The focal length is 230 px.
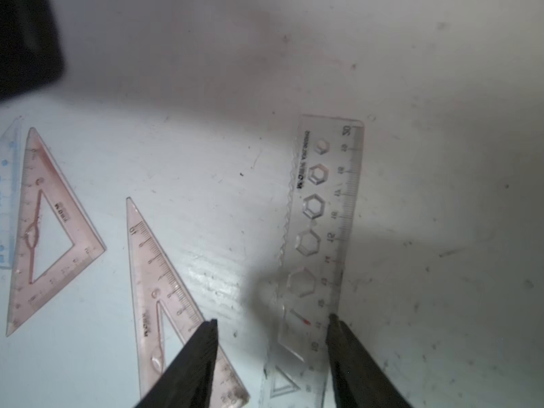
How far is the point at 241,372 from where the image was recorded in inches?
4.70

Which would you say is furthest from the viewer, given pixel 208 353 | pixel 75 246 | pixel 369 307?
pixel 75 246

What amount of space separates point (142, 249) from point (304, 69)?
12.1 cm

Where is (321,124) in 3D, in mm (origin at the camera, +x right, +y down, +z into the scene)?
(24, -36, 110)

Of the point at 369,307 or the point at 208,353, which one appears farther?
the point at 369,307

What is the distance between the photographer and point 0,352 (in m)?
0.139

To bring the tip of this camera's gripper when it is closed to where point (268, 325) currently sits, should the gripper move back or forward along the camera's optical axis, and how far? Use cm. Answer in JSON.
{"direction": "forward", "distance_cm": 2.1}

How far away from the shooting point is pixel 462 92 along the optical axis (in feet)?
0.334

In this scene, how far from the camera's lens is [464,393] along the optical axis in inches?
4.13

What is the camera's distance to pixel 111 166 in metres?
0.126

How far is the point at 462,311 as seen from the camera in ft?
0.341

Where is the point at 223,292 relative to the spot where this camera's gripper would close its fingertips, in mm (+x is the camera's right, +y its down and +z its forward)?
(-25, -7, 24)

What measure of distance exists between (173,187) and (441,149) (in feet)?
0.426

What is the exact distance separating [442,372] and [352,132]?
0.111 meters

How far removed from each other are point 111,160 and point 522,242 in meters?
0.202

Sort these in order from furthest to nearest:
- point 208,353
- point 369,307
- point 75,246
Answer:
point 75,246 > point 369,307 > point 208,353

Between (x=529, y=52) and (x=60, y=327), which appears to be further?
(x=60, y=327)

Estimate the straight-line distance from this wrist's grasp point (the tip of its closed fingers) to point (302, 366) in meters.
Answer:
0.036

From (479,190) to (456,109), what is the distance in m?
0.035

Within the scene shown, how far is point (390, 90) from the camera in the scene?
0.106 m

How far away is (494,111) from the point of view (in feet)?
0.329

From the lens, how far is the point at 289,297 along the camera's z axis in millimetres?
115

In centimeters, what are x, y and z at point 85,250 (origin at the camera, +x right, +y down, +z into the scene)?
(-10.6, 2.5, 12.9)

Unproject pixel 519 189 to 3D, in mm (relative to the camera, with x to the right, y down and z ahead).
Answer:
(106, -6, 99)

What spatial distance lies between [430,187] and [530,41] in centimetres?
7.0

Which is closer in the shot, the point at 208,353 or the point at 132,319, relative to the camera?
the point at 208,353

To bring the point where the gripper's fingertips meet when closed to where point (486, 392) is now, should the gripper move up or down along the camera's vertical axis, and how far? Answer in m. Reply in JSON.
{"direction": "down", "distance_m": 0.029}
